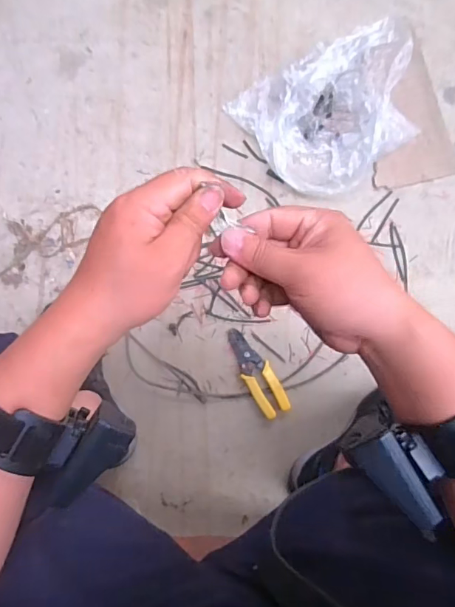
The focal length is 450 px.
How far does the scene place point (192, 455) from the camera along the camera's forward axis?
0.767 metres

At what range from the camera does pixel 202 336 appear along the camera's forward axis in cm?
79.6

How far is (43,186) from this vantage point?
80.5cm

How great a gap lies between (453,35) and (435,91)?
0.125 metres

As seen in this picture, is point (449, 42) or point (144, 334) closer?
point (144, 334)

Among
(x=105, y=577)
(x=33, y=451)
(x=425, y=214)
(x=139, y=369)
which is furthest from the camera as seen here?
(x=425, y=214)

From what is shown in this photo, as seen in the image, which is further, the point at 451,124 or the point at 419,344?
the point at 451,124

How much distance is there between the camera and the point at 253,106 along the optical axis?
818 millimetres

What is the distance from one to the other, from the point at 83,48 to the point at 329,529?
2.848 ft

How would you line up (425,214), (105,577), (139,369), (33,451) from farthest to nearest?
(425,214) → (139,369) → (105,577) → (33,451)

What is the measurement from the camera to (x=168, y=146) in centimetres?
82.4

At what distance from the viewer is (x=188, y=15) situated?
2.811 feet

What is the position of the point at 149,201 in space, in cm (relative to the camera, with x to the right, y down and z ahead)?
(-4.7, -6.0, 26.9)

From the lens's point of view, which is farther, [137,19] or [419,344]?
[137,19]

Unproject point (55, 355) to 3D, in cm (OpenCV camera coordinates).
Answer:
(-10.2, 3.1, 26.1)

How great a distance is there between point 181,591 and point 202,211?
31.9 centimetres

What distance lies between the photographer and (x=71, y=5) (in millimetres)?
831

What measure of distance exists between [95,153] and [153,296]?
2.113ft

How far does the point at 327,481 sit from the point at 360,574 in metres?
0.081

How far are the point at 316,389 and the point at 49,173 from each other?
2.007 ft

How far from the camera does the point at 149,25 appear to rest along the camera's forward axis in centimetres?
84.7

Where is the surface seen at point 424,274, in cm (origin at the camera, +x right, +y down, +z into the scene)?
(35.5, -5.2, 84.5)

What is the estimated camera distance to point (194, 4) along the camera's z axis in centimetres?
85.9
